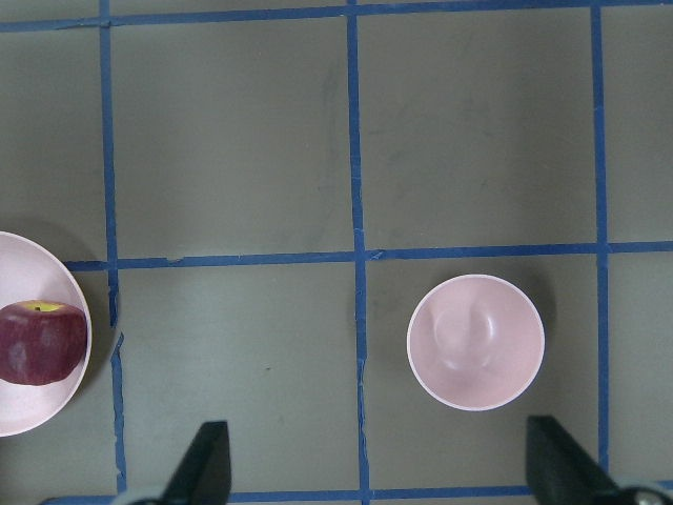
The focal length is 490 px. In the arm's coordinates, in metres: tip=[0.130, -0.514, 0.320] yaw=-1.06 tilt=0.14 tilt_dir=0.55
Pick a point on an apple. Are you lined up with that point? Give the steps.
Apple: at (43, 334)
Spot straight below the gripper: (356, 324)
Gap right in the image ≈ -0.263 m
Gap up in the image ≈ 0.004 m
Image right, in the arm's axes = (cos(yaw), sin(yaw)) = (cos(-1.06), sin(-1.06)) = (0.489, -0.872)
Image up, in the arm's axes = (-sin(yaw), cos(yaw)) = (0.872, 0.489)
Move = gap right × image right + gap up × image up = -0.263 × (0.489, -0.872) + 0.004 × (0.872, 0.489) = (-0.125, 0.231) m
Goal = tip + move = (0.130, -0.514) + (-0.125, 0.231) = (0.005, -0.283) m
Distance to move = √((-0.125)² + 0.231²) = 0.263 m
Lined up (within 0.02 m)? 0.263 ≥ 0.02, so no
